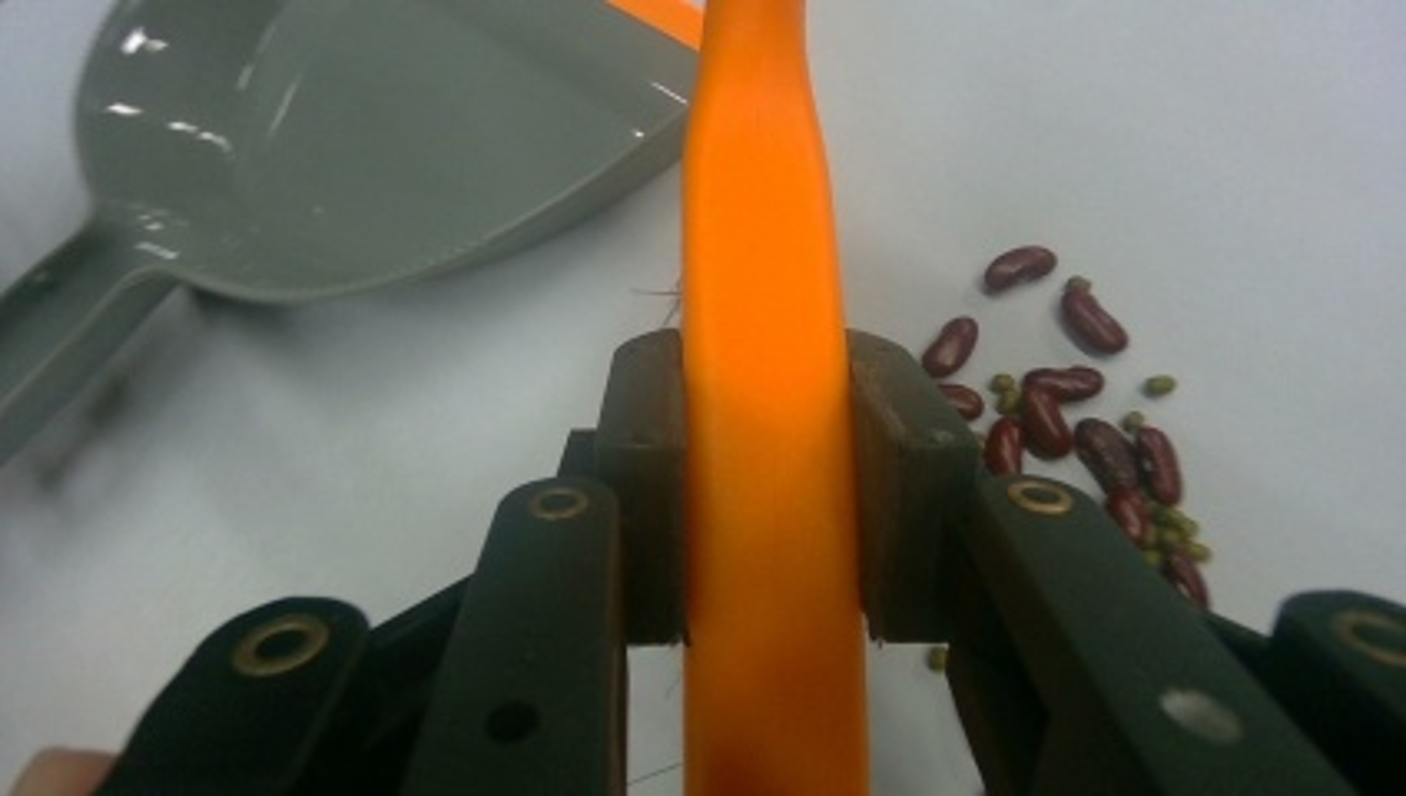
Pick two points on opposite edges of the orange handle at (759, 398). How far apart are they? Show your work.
Physical size ≈ 2.0 cm
Edges: (688, 398), (847, 398)
Apparent size = 847 - 688 = 159 px
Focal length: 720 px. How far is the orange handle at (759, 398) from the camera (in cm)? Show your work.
Depth = focal length * physical size / apparent size = 720 * 2.0 / 159 = 9.1 cm
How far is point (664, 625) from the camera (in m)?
0.079
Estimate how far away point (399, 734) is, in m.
0.062
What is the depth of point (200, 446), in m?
0.195
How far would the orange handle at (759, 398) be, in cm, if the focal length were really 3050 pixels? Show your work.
Depth = focal length * physical size / apparent size = 3050 * 2.0 / 159 = 38.4 cm
